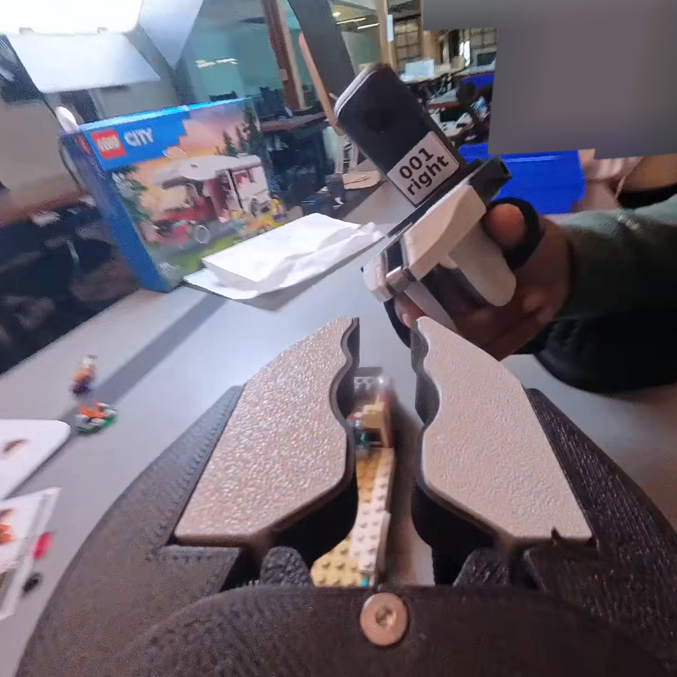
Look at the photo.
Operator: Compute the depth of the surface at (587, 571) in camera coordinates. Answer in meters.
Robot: 0.053
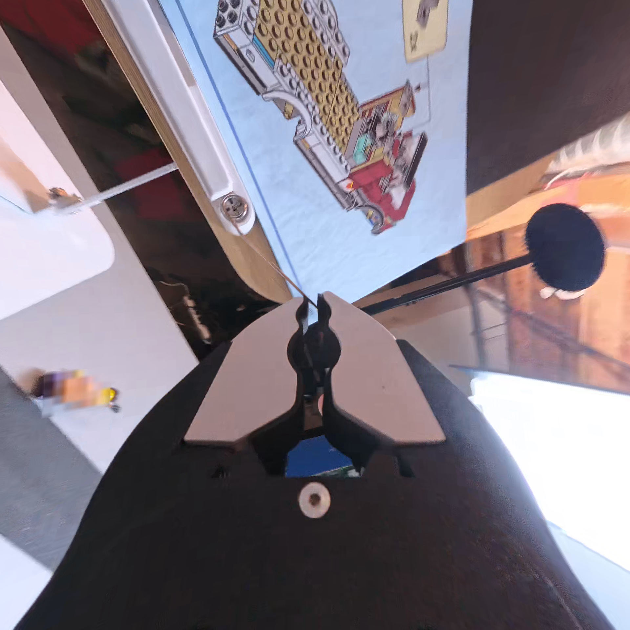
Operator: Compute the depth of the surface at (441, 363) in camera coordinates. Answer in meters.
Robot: 4.905
